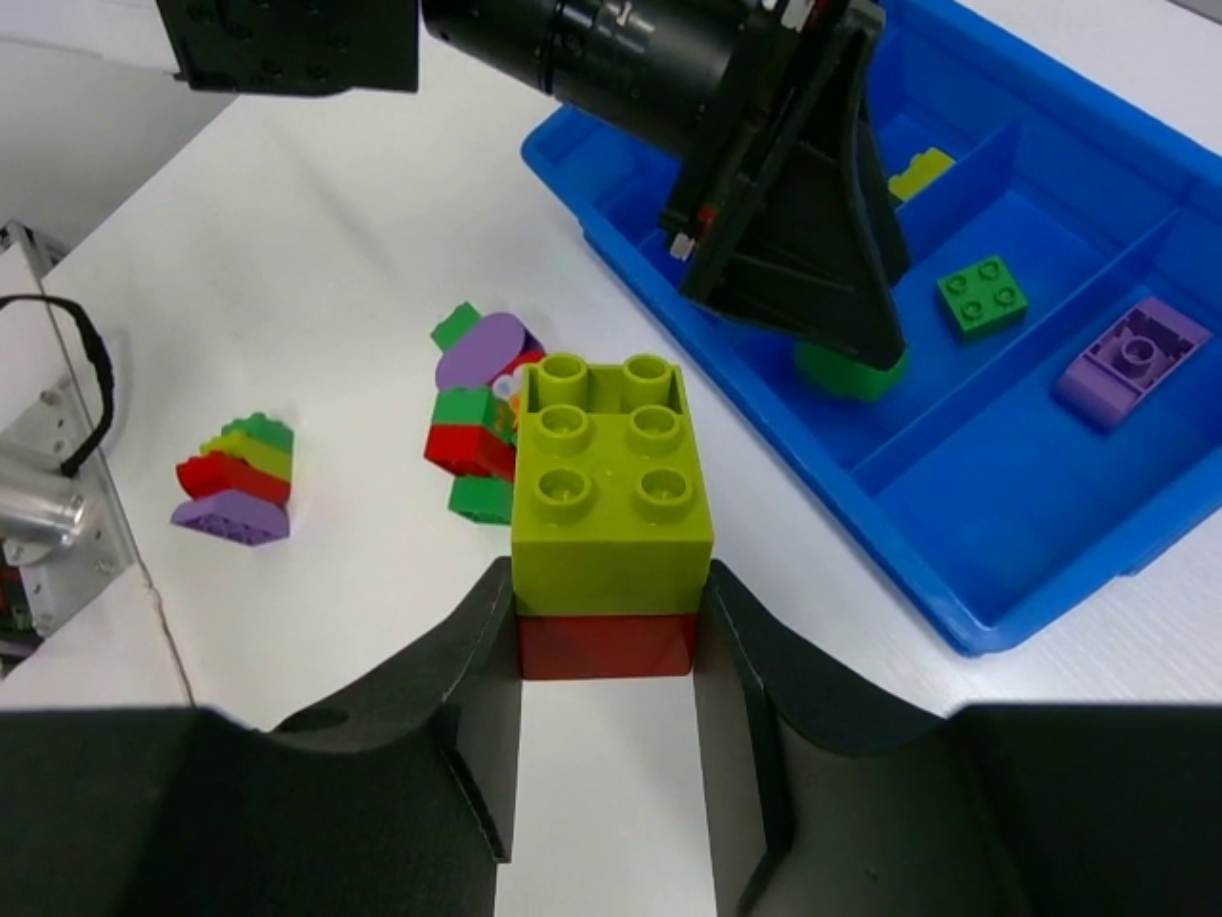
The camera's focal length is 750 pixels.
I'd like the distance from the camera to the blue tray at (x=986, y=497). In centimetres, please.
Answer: Roughly 35.2 centimetres
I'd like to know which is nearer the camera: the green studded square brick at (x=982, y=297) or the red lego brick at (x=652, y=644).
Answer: The red lego brick
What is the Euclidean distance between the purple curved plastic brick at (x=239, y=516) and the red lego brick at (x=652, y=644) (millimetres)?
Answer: Roughly 398 millimetres
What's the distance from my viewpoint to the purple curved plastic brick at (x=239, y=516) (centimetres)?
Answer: Roughly 45.4 centimetres
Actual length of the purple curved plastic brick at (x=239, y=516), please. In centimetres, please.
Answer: Roughly 6.2 centimetres
